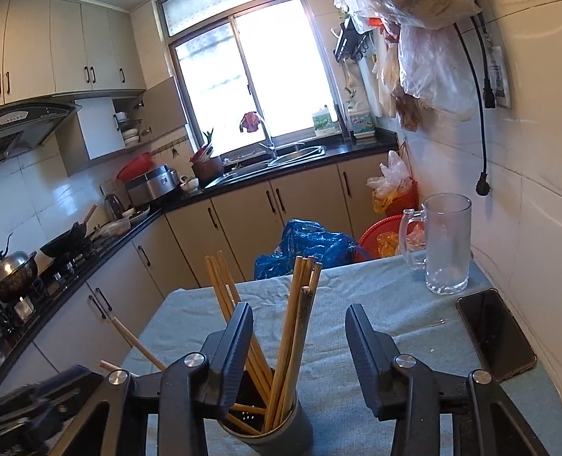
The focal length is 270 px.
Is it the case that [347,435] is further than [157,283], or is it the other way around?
[157,283]

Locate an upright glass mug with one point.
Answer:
(447, 245)

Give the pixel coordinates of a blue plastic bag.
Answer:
(311, 245)

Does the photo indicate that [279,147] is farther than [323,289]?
Yes

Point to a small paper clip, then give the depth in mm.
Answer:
(438,323), 319 mm

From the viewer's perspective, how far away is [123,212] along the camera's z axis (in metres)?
1.66

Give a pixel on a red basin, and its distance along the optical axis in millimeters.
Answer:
(382, 234), 871 millimeters

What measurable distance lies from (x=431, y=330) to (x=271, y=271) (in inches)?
23.11

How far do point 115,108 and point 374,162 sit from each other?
1.94 metres

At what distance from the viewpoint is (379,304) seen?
15.85 inches

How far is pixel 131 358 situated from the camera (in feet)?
1.42

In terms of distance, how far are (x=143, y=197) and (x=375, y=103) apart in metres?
1.50

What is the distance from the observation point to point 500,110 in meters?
0.34

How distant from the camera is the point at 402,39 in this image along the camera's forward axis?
41.8cm

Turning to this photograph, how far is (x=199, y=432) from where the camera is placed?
0.162ft

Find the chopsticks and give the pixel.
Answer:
(303, 314)

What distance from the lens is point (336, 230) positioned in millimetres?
1462

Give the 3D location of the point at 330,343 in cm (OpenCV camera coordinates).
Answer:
(7.3, 17.2, 36.2)

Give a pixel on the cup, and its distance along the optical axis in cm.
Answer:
(279,430), 17.6 cm

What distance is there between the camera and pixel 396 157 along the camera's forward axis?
1027 mm

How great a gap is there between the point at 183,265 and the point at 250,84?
54.26 inches

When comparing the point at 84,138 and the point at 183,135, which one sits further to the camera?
the point at 183,135

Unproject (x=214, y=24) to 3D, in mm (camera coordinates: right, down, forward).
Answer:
(-555, -1618, 1595)
